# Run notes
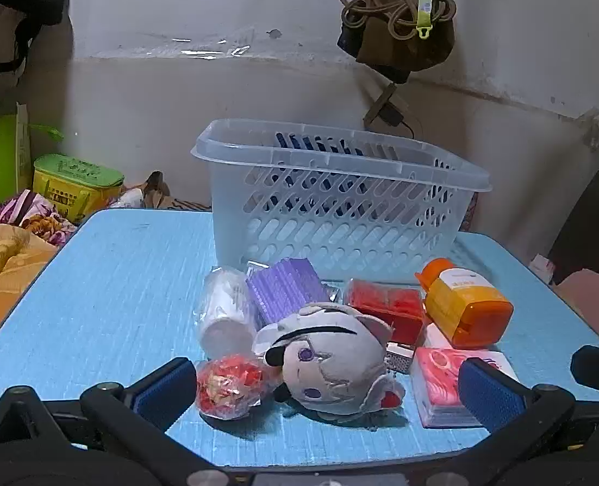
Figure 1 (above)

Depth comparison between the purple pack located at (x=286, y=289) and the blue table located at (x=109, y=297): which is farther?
blue table
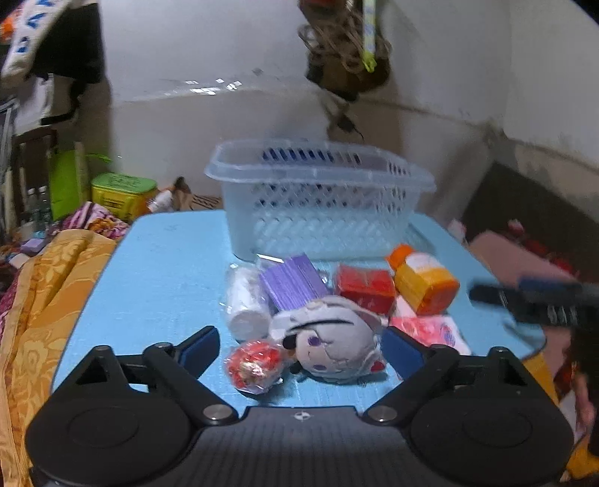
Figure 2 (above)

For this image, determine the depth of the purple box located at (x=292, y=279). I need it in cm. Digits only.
24.0
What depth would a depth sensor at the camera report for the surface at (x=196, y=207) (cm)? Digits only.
105.9
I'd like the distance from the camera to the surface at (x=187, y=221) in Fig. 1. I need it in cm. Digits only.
48.9
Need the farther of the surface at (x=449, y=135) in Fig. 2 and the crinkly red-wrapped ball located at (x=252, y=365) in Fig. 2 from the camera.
surface at (x=449, y=135) in Fig. 2
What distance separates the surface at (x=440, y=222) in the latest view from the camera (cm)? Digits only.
129.3
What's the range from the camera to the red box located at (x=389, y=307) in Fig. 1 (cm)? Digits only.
28.5
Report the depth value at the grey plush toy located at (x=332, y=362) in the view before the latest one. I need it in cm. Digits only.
20.7
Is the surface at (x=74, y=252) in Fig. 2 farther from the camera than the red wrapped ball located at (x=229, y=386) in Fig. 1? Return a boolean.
True
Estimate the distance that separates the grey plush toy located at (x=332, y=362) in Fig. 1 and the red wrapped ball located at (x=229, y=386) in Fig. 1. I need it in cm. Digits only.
5.8
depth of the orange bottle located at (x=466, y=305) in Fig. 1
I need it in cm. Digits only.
25.5
